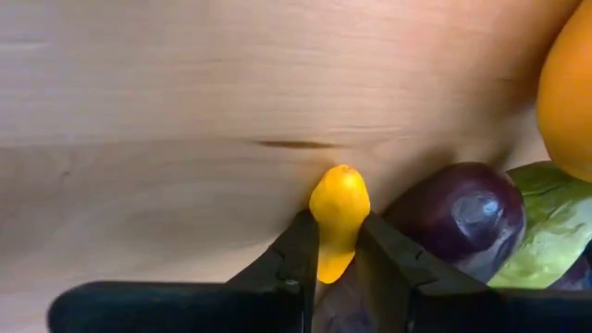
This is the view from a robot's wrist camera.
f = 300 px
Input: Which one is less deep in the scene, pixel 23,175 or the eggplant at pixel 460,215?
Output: pixel 23,175
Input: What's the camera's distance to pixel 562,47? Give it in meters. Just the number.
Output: 0.087
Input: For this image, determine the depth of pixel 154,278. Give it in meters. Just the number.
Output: 0.102
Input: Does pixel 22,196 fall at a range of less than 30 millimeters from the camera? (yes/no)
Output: no
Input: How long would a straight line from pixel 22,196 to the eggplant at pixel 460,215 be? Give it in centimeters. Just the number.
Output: 12.3
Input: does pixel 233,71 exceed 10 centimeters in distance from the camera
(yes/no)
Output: no
